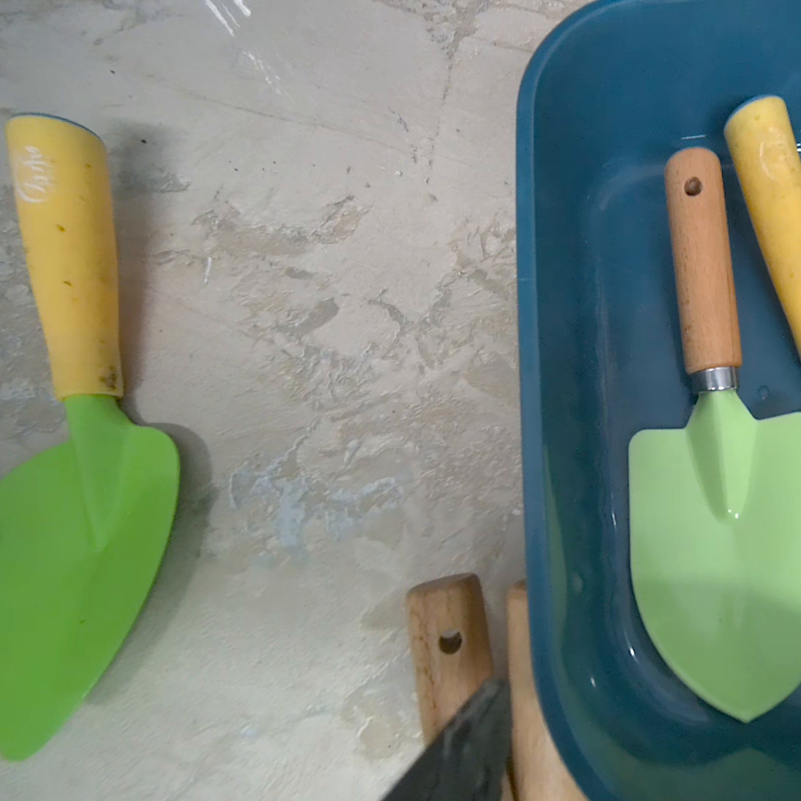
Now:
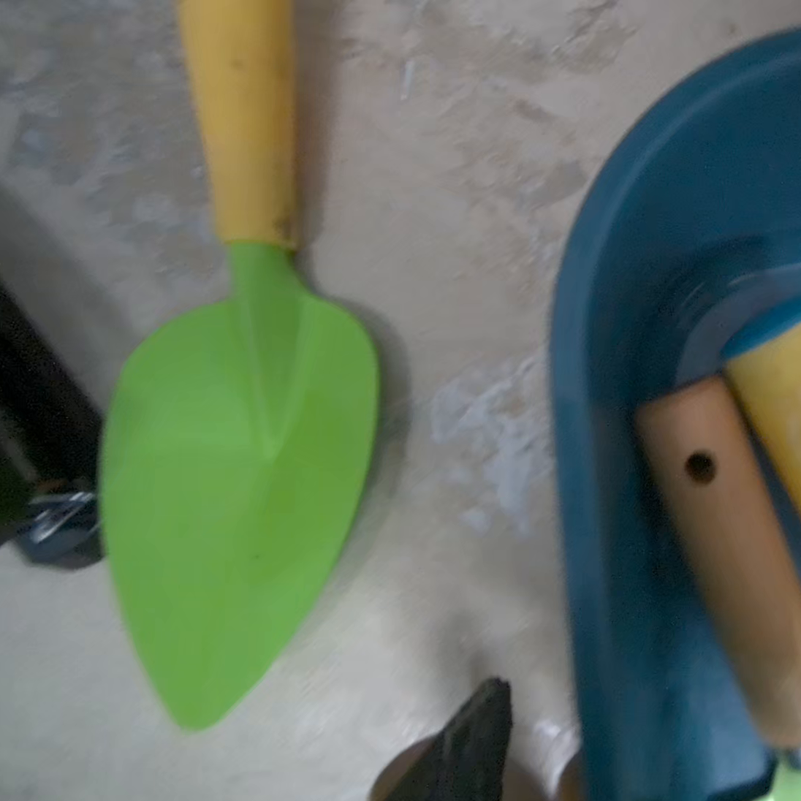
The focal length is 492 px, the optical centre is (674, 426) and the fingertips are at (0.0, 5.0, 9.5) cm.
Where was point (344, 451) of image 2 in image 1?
[154, 529]
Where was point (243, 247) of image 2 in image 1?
[76, 399]
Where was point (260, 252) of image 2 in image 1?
[90, 401]
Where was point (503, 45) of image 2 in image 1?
[276, 236]
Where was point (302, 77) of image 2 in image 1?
[126, 280]
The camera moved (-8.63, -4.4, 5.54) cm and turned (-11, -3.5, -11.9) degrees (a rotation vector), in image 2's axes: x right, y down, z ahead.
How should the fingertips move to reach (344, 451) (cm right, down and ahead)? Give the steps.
In image 1: (154, 529)
Lens distortion: small
Without the rotation = (154, 529) rotated by (11, 3.5, 11.9) degrees = (214, 331)
Disparity in x = 214 − 344 = -130 px
Pixels from centre = 214 − 674 = -460 px
Depth = (focal length × move right − pixels from centre × move ahead) ÷ disparity = (492 × (-8.63) − (-460) × 5.54) ÷ (-130) = (-4245.96 − (-2548.4)) ÷ (-130) = -1697.56 ÷ (-130) = 13.1 cm
Right of the camera = (x − centre x) × depth ÷ focal length = (344 − 674) × 13.1 ÷ 492 = -8.8 cm
Down from the camera = (y − centre y) × depth ÷ focal length = (451 − 426) × 13.1 ÷ 492 = 0.7 cm
Offset = (right, down, depth) − fingertips = (-8.8, 0.7, 13.1) − (0.0, 5.0, 9.5) = (-8.8, -4.3, 3.6) cm
Between the fingers? no
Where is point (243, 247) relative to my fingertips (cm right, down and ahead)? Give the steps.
In image 1: (76, 399)
Lens distortion: small
Without the rotation = (76, 399) rotated by (11, 3.5, 11.9) degrees = (144, 188)
Disparity in x = 144 − 243 = -99 px
Pixels from centre = 144 − 674 = -530 px
Depth = (focal length × move right − pixels from centre × move ahead) ÷ disparity = (492 × (-8.63) − (-530) × 5.54) ÷ (-99) = (-4245.96 − (-2936.2)) ÷ (-99) = -1309.76 ÷ (-99) = 13.2 cm
Right of the camera ≈ -11.6 cm
Down from the camera ≈ -4.5 cm
Offset = (right, down, depth) − fingertips = (-11.6, -4.5, 13.2) − (0.0, 5.0, 9.5) = (-11.6, -9.5, 3.7) cm
Between the fingers? no
